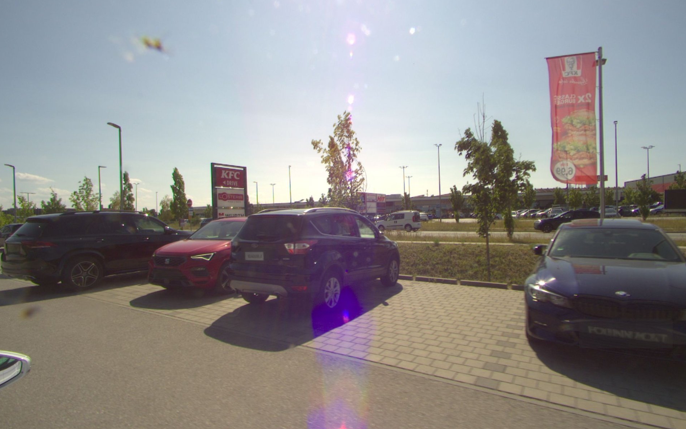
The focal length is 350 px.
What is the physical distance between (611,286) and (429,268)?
1167 centimetres

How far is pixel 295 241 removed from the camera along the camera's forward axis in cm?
531

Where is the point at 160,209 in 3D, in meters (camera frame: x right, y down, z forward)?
(-36.72, -0.93, 71.54)

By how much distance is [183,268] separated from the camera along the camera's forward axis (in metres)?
6.87

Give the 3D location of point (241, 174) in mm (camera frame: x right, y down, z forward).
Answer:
(-6206, -2350, 21797)

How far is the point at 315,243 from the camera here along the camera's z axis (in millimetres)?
5509

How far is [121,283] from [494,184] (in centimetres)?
1085

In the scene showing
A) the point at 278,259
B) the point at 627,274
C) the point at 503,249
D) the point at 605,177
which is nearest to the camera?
the point at 627,274

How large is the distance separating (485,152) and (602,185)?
3.79 m

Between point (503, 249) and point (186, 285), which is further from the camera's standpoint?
point (503, 249)

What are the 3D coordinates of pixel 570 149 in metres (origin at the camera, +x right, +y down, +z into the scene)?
(7.11, -1.96, 11.07)

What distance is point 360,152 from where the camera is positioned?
14.8m

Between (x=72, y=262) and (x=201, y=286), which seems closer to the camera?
(x=201, y=286)

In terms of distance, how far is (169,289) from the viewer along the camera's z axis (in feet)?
26.0

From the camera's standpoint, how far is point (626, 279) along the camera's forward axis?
3621mm

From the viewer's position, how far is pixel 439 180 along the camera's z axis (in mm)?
48595

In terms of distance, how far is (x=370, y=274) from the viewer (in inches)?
279

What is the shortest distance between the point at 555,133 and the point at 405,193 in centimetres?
6331

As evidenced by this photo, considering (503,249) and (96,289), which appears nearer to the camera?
(96,289)

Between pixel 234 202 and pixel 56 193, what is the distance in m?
24.8

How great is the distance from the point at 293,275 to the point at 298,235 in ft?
1.91

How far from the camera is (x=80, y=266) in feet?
26.1

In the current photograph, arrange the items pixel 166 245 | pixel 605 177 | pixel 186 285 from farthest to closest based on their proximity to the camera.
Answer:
pixel 605 177 > pixel 166 245 > pixel 186 285
